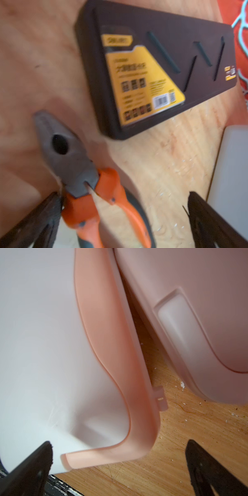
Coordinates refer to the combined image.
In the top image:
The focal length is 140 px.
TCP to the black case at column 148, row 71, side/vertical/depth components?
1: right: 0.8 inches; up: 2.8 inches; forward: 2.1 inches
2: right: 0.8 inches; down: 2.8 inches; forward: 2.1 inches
1
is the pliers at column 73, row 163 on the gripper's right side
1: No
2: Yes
1
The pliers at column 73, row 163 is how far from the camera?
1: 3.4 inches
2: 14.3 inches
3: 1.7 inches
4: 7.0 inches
1
